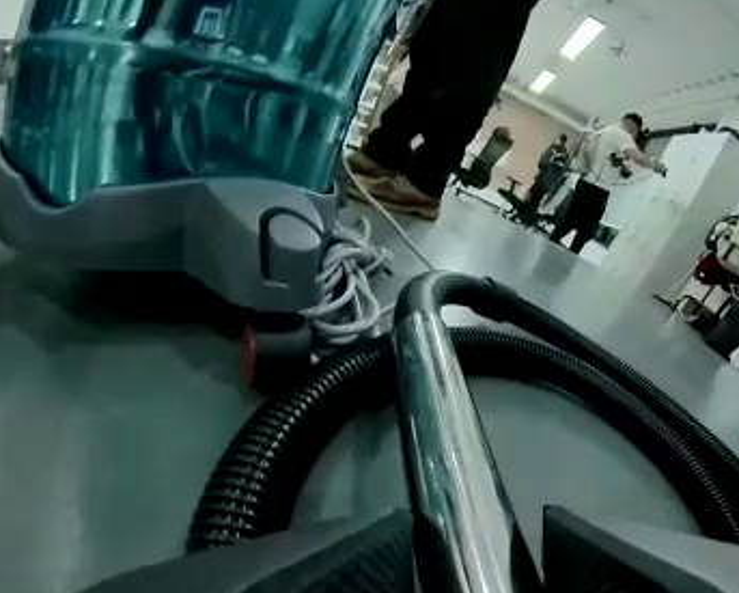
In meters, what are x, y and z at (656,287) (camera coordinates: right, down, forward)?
(2.372, -0.169, 2.078)

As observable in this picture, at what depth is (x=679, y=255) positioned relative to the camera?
1929 millimetres

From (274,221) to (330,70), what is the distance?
12.6 centimetres

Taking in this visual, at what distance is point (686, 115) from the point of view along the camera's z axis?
9.254 feet

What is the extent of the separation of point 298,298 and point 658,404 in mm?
348

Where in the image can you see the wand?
(451, 456)

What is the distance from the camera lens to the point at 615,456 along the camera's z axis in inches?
8.54

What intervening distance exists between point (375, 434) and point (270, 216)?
14.7 centimetres

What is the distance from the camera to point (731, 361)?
94.5 cm

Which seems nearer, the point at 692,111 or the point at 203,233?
the point at 203,233

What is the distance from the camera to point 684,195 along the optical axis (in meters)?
1.904

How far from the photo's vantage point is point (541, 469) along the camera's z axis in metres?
0.198

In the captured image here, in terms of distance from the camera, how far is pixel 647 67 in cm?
277.1

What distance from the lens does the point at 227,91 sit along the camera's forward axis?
18.6cm

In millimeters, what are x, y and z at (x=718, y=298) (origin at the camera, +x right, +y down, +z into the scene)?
(2433, -99, 1481)

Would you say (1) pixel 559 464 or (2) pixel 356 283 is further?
(2) pixel 356 283

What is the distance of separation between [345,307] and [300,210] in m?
0.127

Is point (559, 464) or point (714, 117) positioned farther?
point (714, 117)
